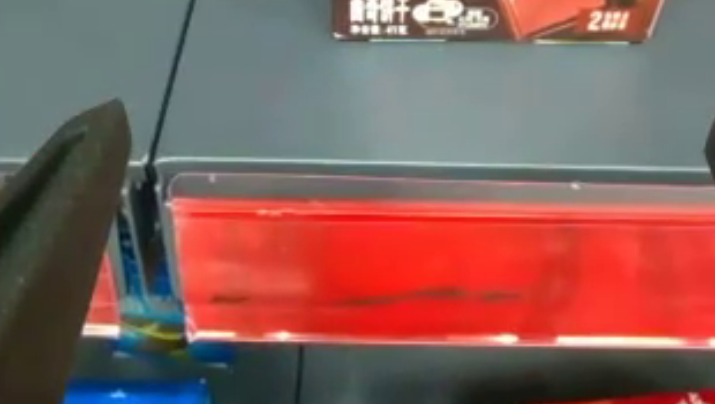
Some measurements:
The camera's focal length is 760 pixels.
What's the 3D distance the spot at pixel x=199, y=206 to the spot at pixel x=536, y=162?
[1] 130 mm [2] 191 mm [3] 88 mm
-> 3
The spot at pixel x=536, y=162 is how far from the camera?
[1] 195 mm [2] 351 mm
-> 1
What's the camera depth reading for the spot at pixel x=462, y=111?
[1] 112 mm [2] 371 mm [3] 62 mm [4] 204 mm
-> 4
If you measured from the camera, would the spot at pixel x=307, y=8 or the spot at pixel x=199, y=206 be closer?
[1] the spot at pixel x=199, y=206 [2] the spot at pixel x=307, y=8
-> 1
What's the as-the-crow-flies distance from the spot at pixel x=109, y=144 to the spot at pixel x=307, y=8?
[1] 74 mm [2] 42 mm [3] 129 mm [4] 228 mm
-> 3
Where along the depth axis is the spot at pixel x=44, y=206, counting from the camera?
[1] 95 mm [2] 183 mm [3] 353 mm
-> 1
